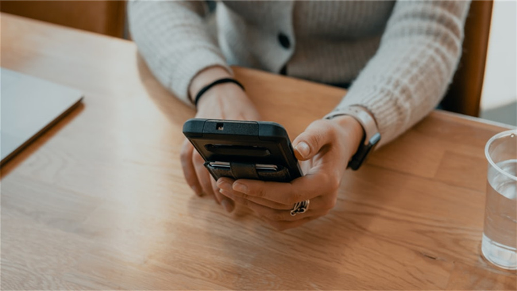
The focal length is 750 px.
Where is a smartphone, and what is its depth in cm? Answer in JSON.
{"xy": [244, 149], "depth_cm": 57.0}
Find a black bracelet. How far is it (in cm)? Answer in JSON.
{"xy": [214, 84], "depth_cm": 78.4}
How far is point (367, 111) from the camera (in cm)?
72.6
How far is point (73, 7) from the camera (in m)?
1.015
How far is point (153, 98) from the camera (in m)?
0.806
